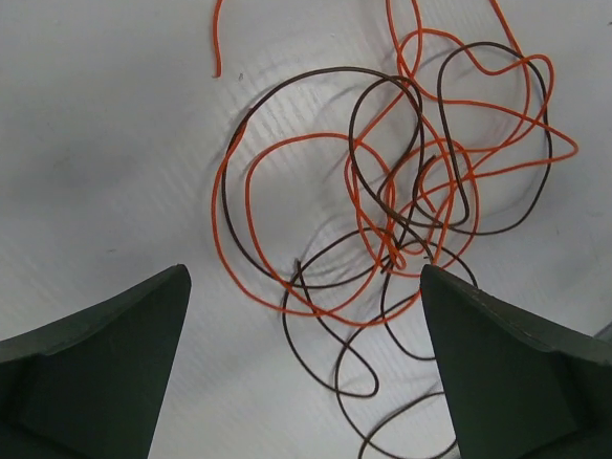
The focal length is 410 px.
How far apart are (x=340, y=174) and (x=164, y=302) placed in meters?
0.114

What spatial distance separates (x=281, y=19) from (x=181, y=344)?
16.2cm

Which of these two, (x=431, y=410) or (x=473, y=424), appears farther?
(x=431, y=410)

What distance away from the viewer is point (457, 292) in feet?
0.376

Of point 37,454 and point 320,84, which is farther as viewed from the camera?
point 320,84

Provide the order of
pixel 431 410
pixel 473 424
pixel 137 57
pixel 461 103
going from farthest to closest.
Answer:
pixel 431 410 > pixel 461 103 > pixel 137 57 > pixel 473 424

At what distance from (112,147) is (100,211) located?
0.029 metres

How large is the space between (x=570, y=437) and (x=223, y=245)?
6.30 inches

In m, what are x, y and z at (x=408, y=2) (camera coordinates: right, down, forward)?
(0.050, -0.110, 0.198)

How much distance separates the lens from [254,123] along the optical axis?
19.1 cm

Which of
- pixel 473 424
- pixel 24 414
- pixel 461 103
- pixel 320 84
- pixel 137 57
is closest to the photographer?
pixel 24 414

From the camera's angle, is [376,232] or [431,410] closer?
[376,232]

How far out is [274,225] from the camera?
20.4 centimetres

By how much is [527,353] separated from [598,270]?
24.5 cm

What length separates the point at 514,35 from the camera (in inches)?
8.50

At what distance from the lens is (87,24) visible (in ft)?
0.544

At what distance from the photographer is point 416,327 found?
24.0cm

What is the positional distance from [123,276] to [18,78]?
0.302 feet

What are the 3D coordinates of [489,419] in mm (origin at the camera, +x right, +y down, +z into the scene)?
(42, 44, 93)

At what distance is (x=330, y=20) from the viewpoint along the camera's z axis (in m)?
0.190

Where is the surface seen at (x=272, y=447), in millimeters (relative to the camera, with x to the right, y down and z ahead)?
(-19, 124, 232)

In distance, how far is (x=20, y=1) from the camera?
15.9cm

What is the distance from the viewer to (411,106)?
21.0 cm
